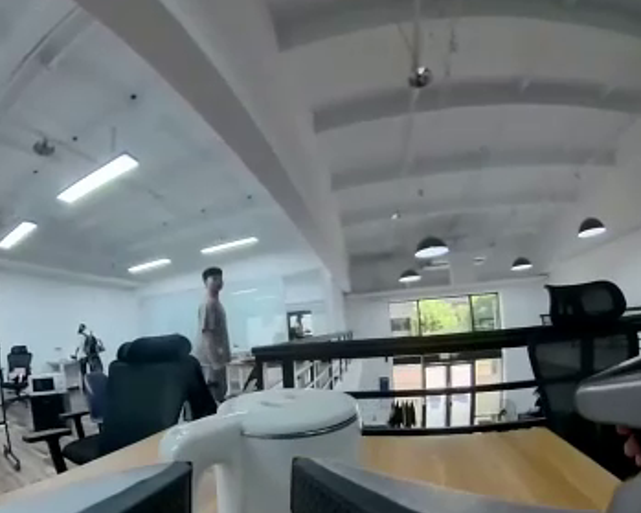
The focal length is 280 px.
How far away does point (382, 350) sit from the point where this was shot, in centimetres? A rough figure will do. Roughly 120 centimetres from the viewpoint.
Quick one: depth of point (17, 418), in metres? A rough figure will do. It's about 2.06 metres away.
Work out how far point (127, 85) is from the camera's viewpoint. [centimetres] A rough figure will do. I'd estimate 234 centimetres.
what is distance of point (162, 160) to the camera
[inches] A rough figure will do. Around 146 inches.
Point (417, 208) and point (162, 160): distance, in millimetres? Roughly 5001 millimetres in a straight line.
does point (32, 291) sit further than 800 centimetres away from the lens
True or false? False
